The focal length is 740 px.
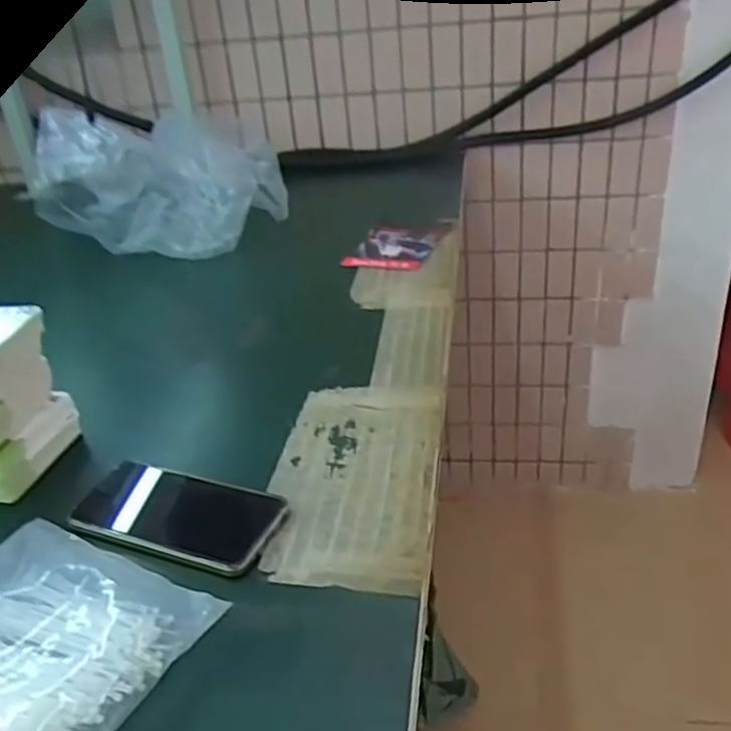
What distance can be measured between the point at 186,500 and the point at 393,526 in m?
0.700

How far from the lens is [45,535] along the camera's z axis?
544mm

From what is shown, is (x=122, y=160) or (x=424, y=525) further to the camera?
(x=122, y=160)

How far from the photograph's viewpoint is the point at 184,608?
483 mm

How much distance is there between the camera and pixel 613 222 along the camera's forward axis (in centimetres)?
123.1

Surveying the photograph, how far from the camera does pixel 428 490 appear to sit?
564mm

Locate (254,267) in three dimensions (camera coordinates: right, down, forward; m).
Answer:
(-0.175, -0.154, 1.168)

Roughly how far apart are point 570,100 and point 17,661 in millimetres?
1013

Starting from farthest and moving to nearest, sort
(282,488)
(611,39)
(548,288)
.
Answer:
1. (548,288)
2. (611,39)
3. (282,488)

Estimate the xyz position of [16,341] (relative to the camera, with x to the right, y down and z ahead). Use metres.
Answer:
(-0.252, -0.017, 0.535)

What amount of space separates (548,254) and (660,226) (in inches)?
7.20

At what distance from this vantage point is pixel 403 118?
1.124m

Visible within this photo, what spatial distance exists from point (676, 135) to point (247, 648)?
102.4 centimetres

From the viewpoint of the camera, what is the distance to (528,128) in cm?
113.3

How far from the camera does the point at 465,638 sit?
1265mm

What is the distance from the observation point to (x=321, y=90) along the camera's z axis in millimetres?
1088

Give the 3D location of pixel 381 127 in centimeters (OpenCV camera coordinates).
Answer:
(2.4, -36.3, 112.8)

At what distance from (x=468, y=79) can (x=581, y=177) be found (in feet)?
0.804

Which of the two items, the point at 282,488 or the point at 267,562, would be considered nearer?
the point at 267,562

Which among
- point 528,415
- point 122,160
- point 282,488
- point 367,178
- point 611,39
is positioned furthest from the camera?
point 528,415

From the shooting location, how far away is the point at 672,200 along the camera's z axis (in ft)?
3.911

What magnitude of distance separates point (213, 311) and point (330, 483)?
0.643 m

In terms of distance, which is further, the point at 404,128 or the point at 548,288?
the point at 548,288
